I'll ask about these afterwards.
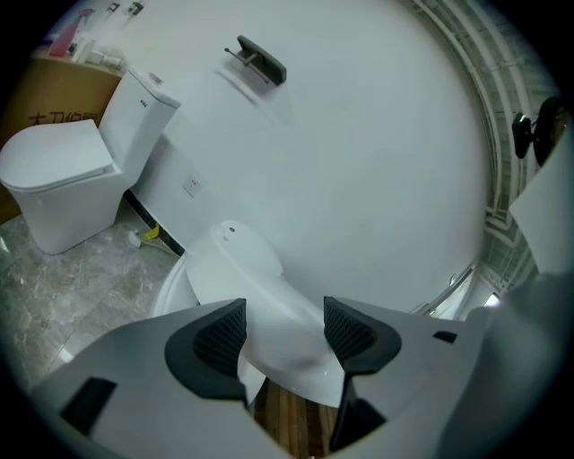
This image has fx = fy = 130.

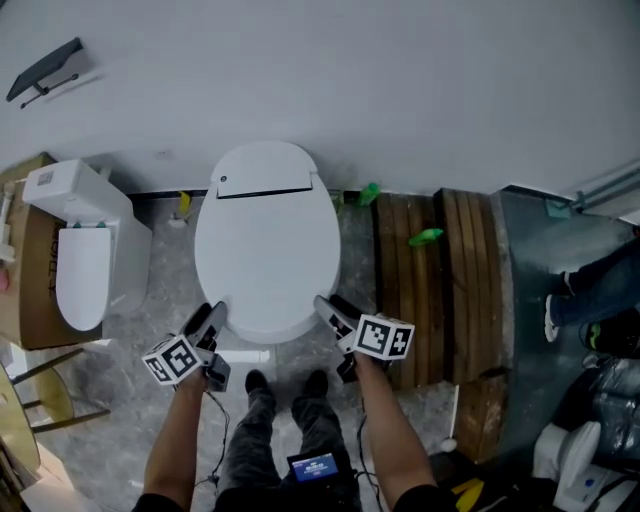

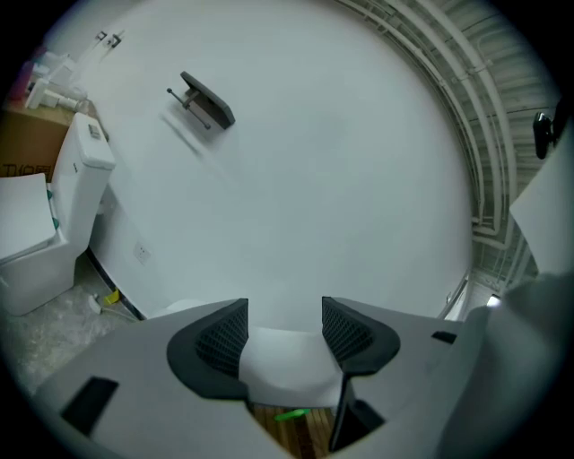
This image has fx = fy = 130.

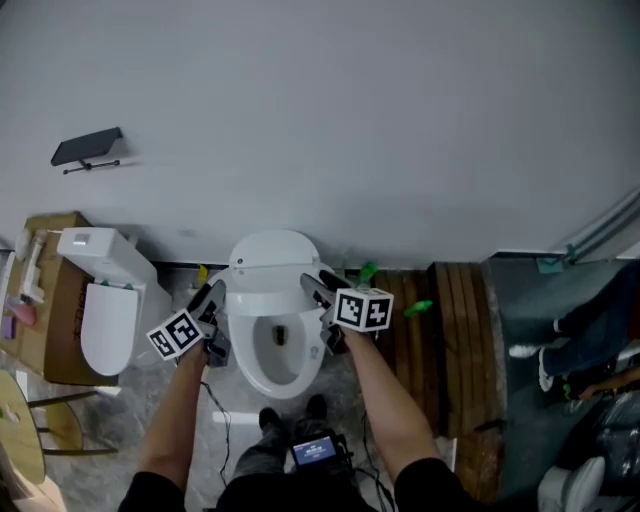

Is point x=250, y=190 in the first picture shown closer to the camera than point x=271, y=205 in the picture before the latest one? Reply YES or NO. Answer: NO
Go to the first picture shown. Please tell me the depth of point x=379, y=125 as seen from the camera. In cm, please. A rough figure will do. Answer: 47 cm
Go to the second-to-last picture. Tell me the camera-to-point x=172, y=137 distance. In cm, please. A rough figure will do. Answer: 36 cm
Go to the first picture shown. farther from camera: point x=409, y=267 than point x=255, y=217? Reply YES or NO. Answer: YES
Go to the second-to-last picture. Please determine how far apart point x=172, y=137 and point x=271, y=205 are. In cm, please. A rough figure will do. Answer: 47 cm
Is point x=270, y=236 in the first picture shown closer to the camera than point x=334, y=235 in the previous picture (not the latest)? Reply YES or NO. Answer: NO
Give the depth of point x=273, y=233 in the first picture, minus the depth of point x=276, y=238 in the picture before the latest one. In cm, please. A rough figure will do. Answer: 20 cm
